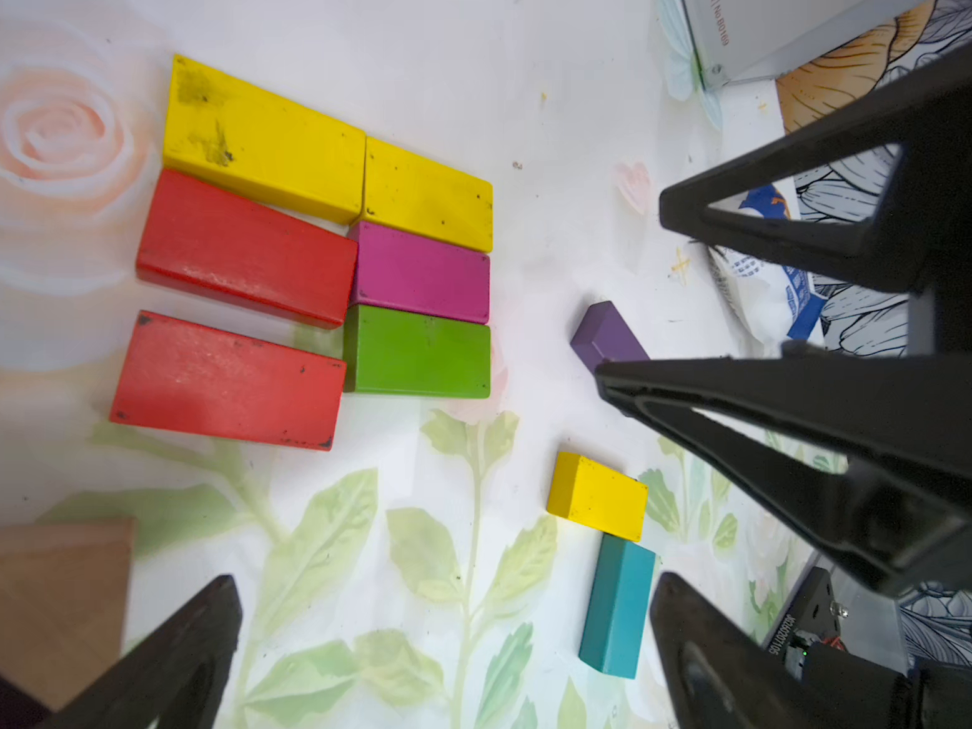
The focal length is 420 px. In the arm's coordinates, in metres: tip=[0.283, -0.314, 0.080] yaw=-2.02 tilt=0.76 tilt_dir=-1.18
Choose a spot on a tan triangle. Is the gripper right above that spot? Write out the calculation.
Tan triangle: at (20, 591)
Spot straight below the gripper: (346, 520)
Error right in the picture ≈ -0.081 m
Error up in the picture ≈ 0.004 m
Picture right, in the arm's axes = (cos(yaw), sin(yaw)) = (cos(-2.02), sin(-2.02)) = (-0.434, -0.901)
Picture up, in the arm's axes = (-sin(yaw), cos(yaw)) = (0.901, -0.434)
Move = error right × picture right + error up × picture up = -0.081 × (-0.434, -0.901) + 0.004 × (0.901, -0.434) = (0.039, 0.071) m
New position = tip + move = (0.283, -0.314) + (0.039, 0.071) = (0.322, -0.243) m
Length of the move = √(0.039² + 0.071²) = 0.081 m
Lined up (within 0.02 m)? 0.081 ≥ 0.02, so no
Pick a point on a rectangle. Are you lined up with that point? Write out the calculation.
Rectangle: at (203, 381)
Spot straight below the gripper: (346, 520)
Error right in the picture ≈ -0.048 m
Error up in the picture ≈ 0.048 m
Picture right, in the arm's axes = (cos(yaw), sin(yaw)) = (cos(-2.02), sin(-2.02)) = (-0.434, -0.901)
Picture up, in the arm's axes = (-sin(yaw), cos(yaw)) = (0.901, -0.434)
Move = error right × picture right + error up × picture up = -0.048 × (-0.434, -0.901) + 0.048 × (0.901, -0.434) = (0.064, 0.022) m
New position = tip + move = (0.283, -0.314) + (0.064, 0.022) = (0.347, -0.292) m
Length of the move = √(0.064² + 0.022²) = 0.068 m
Lined up (within 0.02 m)? 0.068 ≥ 0.02, so no
